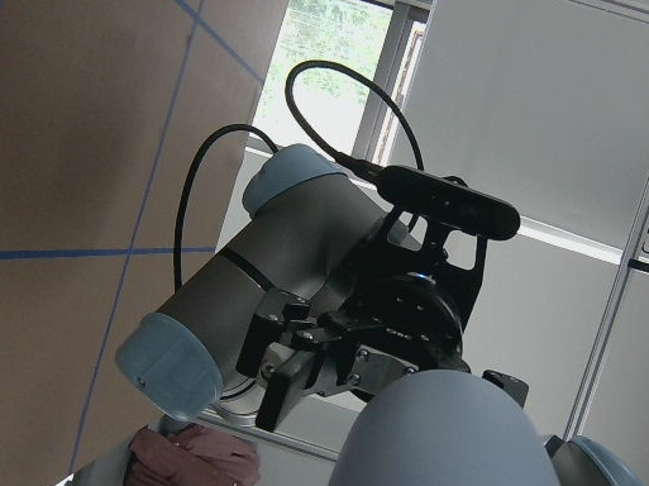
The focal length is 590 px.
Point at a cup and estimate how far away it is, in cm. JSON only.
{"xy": [438, 476], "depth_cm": 12.5}
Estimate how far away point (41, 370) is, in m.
0.838
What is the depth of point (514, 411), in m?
0.168
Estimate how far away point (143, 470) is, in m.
2.129
